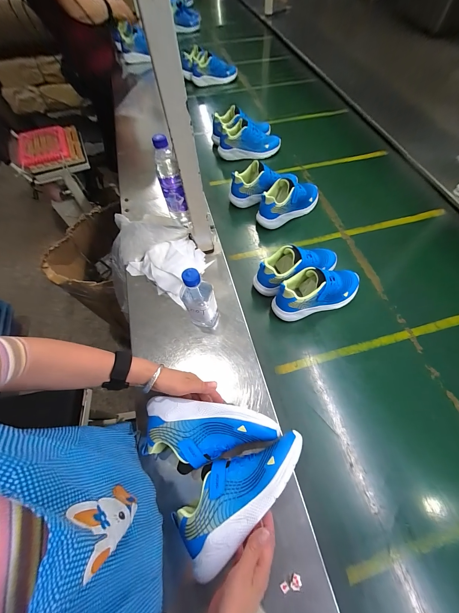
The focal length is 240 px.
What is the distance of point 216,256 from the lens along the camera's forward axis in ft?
2.23

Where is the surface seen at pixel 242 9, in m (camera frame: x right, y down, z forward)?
(0.097, -1.833, 1.635)

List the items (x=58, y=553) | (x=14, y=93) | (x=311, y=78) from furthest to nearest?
(x=14, y=93) > (x=311, y=78) > (x=58, y=553)

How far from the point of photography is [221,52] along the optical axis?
1.40 metres

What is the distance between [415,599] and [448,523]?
12.5cm

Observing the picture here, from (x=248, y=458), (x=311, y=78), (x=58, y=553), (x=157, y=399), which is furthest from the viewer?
(x=311, y=78)

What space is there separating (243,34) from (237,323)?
1.95 meters

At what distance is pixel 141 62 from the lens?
4.160 ft

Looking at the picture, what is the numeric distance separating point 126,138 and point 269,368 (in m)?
1.17

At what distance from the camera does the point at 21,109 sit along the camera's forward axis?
5.407ft

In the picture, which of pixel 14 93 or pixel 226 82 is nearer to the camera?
pixel 226 82

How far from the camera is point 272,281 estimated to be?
57.7 cm

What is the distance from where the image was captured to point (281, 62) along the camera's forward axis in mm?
1315

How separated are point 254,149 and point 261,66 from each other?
0.81 metres

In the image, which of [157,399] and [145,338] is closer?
[157,399]

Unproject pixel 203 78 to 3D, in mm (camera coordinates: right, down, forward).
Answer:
(-112, -1058, 1221)

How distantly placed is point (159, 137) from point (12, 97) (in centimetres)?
171.9

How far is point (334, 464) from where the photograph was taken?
1.374ft

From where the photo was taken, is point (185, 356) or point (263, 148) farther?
point (263, 148)

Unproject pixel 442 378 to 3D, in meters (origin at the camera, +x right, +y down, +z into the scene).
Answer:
(0.470, 0.162, 0.481)

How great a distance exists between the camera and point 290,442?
36.5 centimetres

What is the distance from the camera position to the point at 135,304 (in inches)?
24.85

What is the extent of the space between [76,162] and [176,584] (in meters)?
1.70
